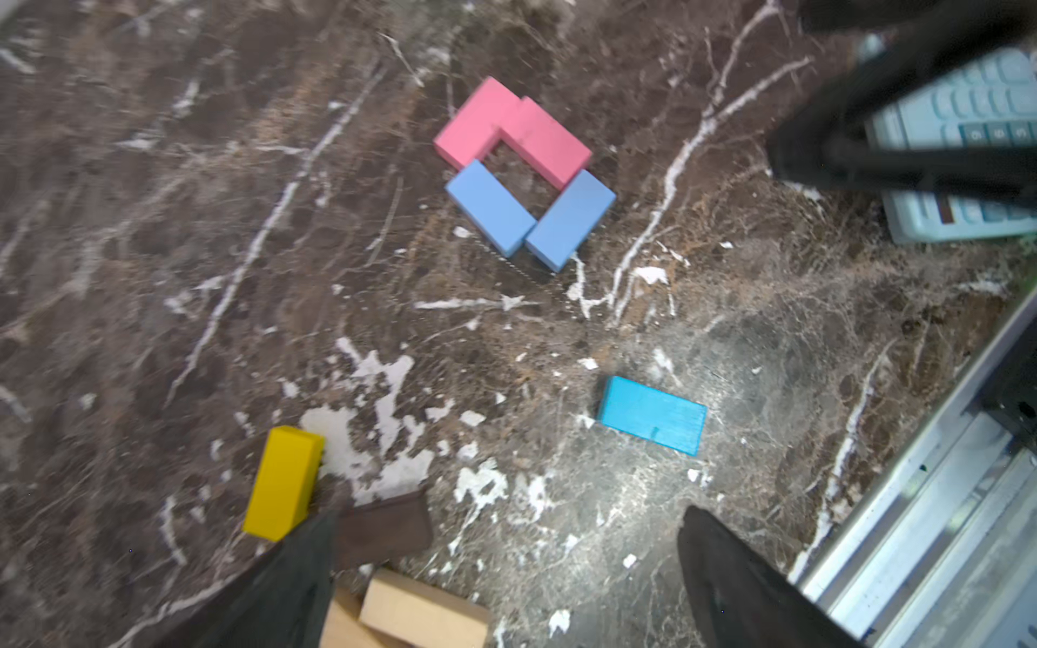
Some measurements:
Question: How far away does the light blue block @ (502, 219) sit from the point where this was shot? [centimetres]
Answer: around 24.3 cm

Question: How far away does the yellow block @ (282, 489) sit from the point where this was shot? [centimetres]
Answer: around 22.8 cm

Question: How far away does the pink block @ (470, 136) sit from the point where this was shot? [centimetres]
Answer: around 25.1 cm

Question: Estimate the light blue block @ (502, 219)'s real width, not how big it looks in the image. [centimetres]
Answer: around 3.1 cm

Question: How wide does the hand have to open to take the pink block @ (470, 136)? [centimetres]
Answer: around 3.4 cm

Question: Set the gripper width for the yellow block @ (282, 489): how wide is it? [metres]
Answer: around 0.034 m

